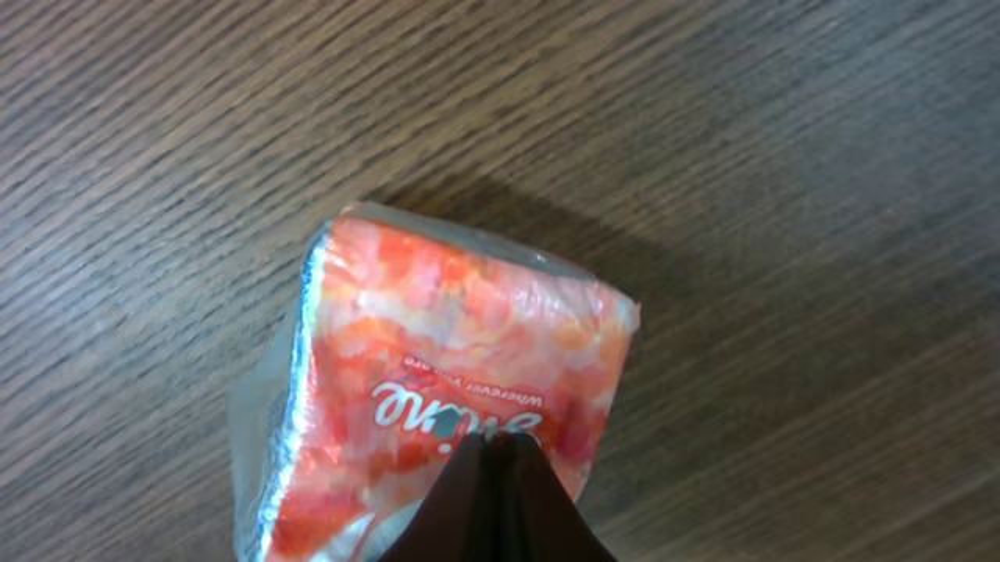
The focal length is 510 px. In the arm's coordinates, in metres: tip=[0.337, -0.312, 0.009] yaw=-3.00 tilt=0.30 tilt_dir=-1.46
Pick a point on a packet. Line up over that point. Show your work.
Packet: at (453, 336)
Going straight down, the gripper lands at: (496, 420)
Error right in the picture ≈ -0.007 m
Error up in the picture ≈ 0.026 m
Picture right, in the arm's axes = (cos(yaw), sin(yaw)) = (cos(-3.00), sin(-3.00)) = (-0.990, -0.141)
Picture up, in the arm's axes = (-sin(yaw), cos(yaw)) = (0.141, -0.990)
Move = error right × picture right + error up × picture up = -0.007 × (-0.990, -0.141) + 0.026 × (0.141, -0.990) = (0.011, -0.025) m
New position = tip + move = (0.337, -0.312) + (0.011, -0.025) = (0.348, -0.337) m
Distance to move = √(0.011² + (-0.025)²) = 0.027 m
Lined up to begin with (within 0.02 m)? 0.027 ≥ 0.02, so no
